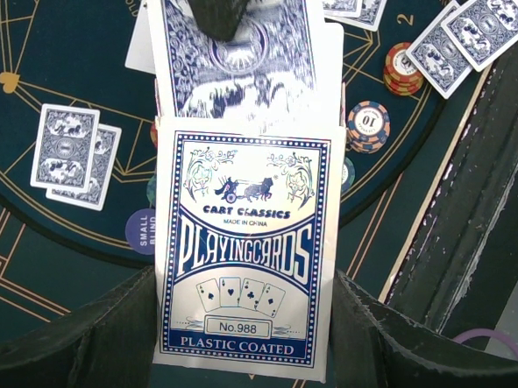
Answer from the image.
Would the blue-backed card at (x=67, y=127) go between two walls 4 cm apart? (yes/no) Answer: No
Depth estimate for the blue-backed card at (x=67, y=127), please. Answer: Somewhere near 39.1 cm.
